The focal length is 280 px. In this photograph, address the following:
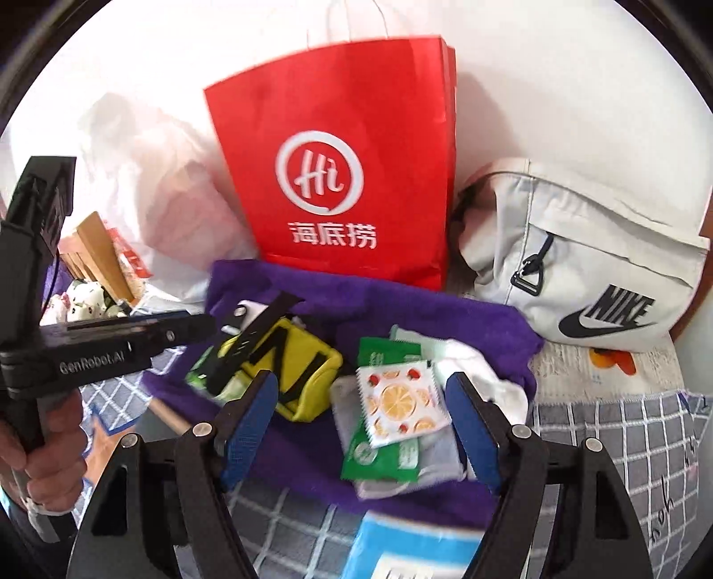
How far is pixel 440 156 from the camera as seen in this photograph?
7.41 inches

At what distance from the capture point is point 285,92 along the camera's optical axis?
6.82 inches

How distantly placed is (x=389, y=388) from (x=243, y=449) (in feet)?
0.492

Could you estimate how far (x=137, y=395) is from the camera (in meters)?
0.255

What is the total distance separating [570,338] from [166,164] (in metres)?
0.494

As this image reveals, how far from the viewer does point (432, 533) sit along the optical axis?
0.375 feet

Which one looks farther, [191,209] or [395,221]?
[191,209]

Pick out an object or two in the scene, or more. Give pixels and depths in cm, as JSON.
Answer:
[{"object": "white fruit-print sachet", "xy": [400, 400], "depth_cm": 20.1}, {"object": "green packet", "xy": [382, 458], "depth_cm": 17.9}, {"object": "white logo", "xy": [348, 178], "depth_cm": 22.3}, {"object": "purple fleece towel", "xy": [467, 321], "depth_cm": 26.2}]

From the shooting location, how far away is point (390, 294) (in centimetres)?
28.5

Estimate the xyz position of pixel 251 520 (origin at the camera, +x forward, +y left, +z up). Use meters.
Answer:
(0.165, 0.095, -0.186)

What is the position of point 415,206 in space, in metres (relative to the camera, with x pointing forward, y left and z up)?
(0.226, -0.046, 0.084)

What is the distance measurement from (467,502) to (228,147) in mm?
381

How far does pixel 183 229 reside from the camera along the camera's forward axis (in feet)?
0.885

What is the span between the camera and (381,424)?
19.0 centimetres

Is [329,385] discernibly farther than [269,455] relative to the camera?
Yes

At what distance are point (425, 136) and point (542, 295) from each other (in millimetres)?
181

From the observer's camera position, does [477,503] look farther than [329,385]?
No

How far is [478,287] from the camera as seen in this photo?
0.996ft
